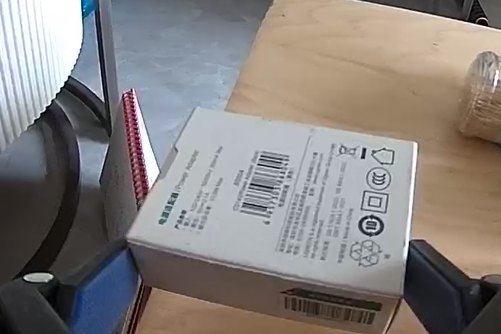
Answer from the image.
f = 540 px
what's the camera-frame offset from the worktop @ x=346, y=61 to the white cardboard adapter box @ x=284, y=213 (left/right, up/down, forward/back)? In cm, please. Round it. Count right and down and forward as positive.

[-4, 7, -20]

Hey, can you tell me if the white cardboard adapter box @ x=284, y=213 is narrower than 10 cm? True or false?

True.

